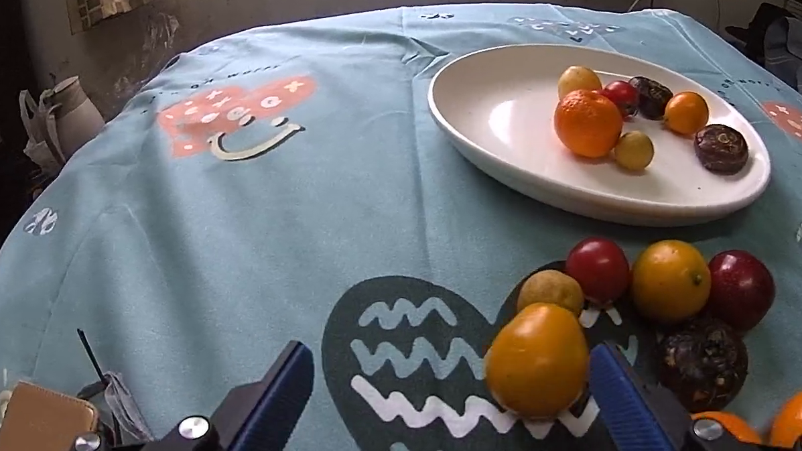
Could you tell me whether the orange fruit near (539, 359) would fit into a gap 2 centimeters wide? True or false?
False

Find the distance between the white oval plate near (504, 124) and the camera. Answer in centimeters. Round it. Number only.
29

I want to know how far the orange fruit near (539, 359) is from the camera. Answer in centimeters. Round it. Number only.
13

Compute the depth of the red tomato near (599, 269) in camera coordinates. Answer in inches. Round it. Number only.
7

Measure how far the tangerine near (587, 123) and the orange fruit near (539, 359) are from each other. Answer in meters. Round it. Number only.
0.17

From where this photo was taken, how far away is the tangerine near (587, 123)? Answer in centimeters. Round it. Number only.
24

